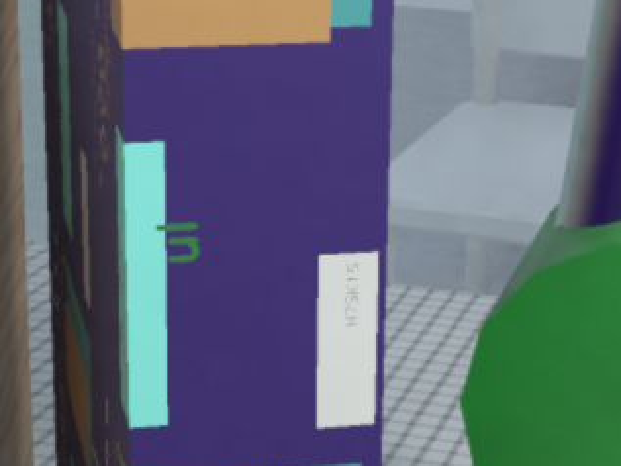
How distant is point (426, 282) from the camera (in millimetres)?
2965

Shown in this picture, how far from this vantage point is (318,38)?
14.08 inches

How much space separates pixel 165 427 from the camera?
375 mm

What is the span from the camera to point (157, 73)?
1.159ft

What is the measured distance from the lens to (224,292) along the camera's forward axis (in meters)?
0.369

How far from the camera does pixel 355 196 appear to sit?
1.210 ft

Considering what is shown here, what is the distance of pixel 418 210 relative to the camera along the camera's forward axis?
1810 millimetres
